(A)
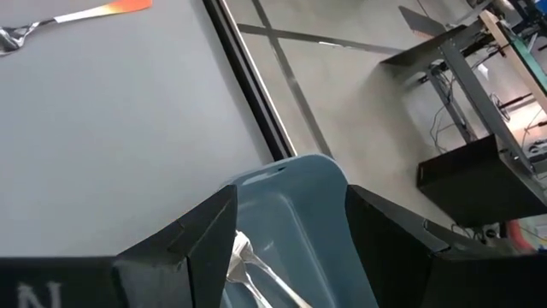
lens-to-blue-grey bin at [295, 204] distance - 30.1cm
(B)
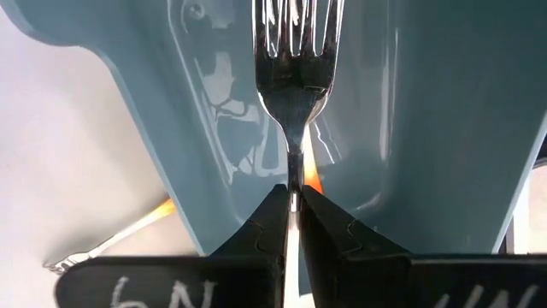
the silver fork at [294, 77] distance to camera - 9.0cm
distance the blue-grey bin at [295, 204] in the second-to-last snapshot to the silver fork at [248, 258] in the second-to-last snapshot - 8.1cm
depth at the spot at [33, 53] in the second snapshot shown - 14.3cm
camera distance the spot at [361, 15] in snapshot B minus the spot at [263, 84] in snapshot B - 5.0cm
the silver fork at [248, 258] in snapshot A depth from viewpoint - 24.6cm
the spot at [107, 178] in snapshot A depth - 22.6cm
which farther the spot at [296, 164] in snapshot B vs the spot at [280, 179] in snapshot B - The spot at [280, 179] in snapshot B
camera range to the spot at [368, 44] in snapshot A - 260.9cm
